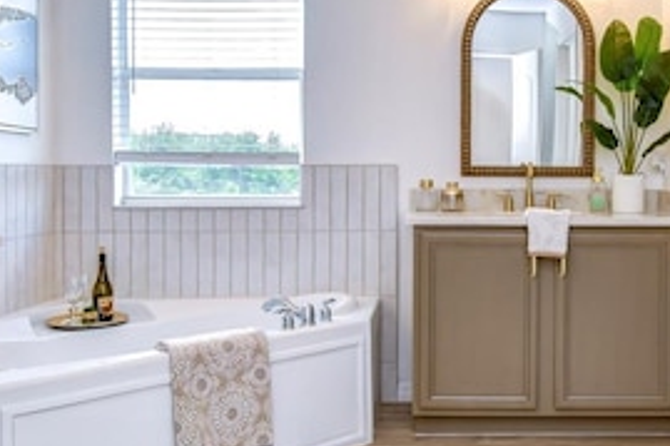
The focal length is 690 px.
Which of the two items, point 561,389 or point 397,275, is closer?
point 561,389

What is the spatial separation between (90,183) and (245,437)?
1.58 metres

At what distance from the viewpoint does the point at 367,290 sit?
3.36 metres

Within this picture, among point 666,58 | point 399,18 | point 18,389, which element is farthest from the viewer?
point 399,18

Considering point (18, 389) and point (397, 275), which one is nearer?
point (18, 389)

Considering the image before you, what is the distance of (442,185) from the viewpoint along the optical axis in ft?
10.7

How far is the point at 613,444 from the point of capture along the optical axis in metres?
2.70

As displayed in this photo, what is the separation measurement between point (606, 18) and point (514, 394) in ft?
5.81

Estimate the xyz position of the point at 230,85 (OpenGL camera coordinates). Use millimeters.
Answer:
(-473, 670, -3384)

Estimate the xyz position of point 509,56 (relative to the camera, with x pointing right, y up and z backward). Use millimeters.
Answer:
(842, 800, -3126)

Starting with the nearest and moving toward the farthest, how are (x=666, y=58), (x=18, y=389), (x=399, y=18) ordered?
(x=18, y=389) → (x=666, y=58) → (x=399, y=18)

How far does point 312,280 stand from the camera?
3.40 m

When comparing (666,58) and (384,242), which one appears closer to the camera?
(666,58)

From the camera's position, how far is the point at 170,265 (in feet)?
11.4

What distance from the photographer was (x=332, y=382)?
279 cm

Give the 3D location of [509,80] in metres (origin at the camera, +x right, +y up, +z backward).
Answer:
(0.84, 0.68, -3.14)

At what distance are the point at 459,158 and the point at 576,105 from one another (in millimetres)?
612

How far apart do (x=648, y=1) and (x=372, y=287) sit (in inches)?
75.3

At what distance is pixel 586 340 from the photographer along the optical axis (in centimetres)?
269

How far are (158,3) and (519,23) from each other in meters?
1.72

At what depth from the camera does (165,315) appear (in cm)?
324

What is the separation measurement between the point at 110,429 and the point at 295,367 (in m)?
0.66

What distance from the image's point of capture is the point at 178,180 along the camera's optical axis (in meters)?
3.49
